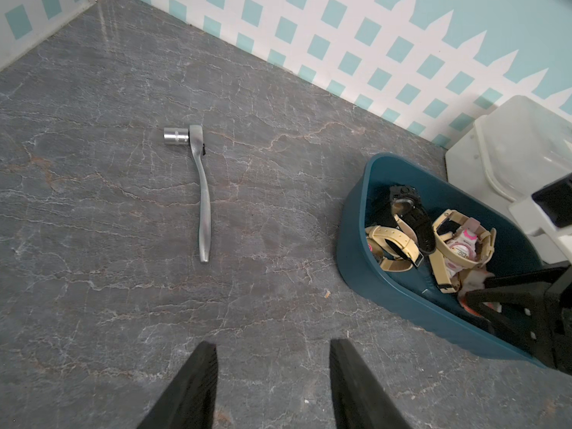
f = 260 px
Prompt: What's the z-distance of the black watch at (406,199) from the camera? I need it in m. Just the number.
Response: 0.32

Prompt: From where this photo was taken, how far away is the ratchet wrench at (202,194)? I need it in m. Just the number.
Response: 0.25

Prompt: From this vantage point, how far off is the surface at (508,308)? I need it in m. Just the number.
Response: 0.28

Prompt: Are the camera and the surface at (440,171) separated by more than 0.29 m? Write 1 for yes and 0 for no.
Response: 1

Prompt: Which of these is closer to the viewer: the surface at (373,63) or the surface at (209,225)?
Response: surface at (209,225)

Prompt: Which has more distance from the camera: the surface at (232,47) or the surface at (355,359)?
Response: surface at (232,47)

Prompt: Please verify whether the lens is less than 0.1 m from the surface at (319,402). Write 1 for yes and 0 for no.
Response: 0

